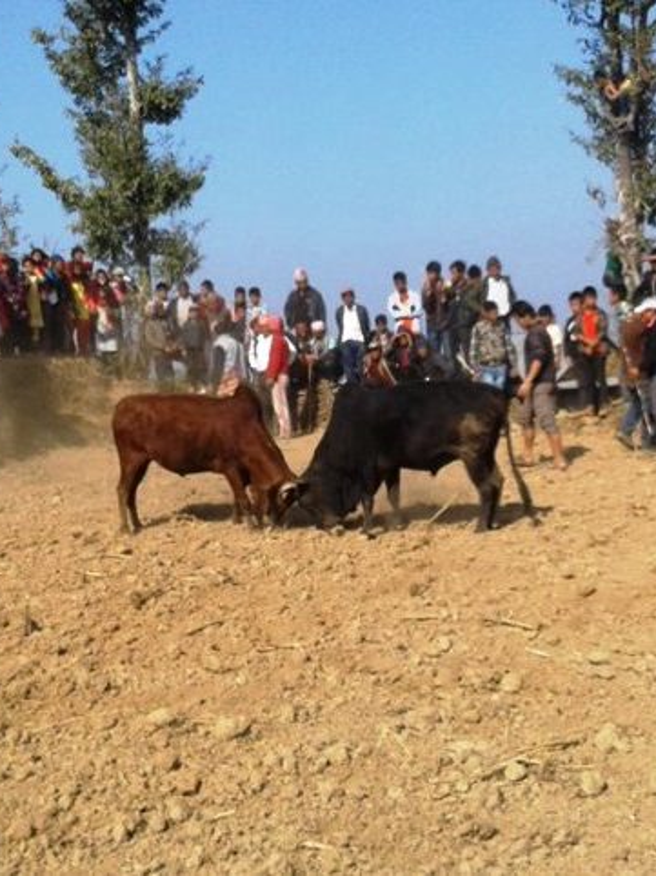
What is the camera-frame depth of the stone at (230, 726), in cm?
666.0
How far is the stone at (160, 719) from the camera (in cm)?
677.3
